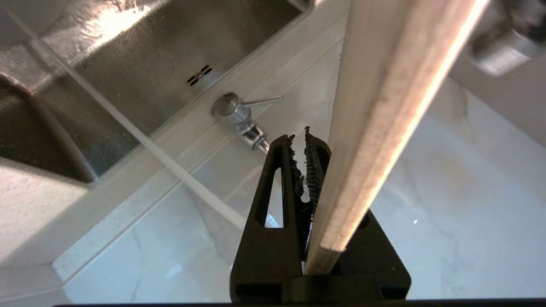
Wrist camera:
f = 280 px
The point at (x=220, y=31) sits 52.6 cm from the camera.
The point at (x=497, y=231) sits 52.4 cm from the camera.
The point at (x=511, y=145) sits 57.7 cm from the camera.
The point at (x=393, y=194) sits 54.4 cm from the camera.
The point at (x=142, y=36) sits 50.8 cm from the camera.
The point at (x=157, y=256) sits 50.5 cm from the camera.
